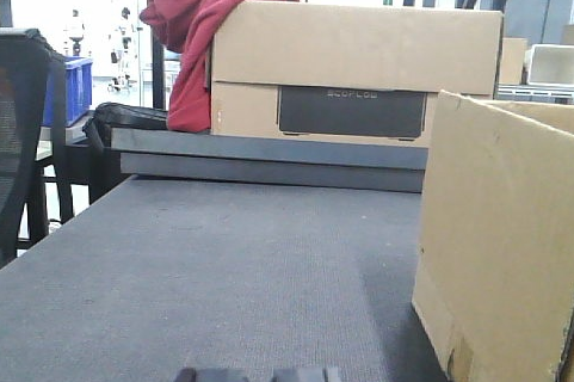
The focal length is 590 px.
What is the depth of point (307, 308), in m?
0.55
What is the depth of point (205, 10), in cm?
93.1
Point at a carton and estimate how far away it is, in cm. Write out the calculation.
Position in the image: (352, 74)
Edges: (211, 67), (494, 81)
Span in pixels = sqrt((494 - 211)^2 + (81 - 67)^2) = 283 px
Physical span ≈ 45.6 cm
Distance = focal length * physical span / span in pixels = 590 * 45.6 / 283 = 95.1 cm
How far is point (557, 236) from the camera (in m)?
0.26
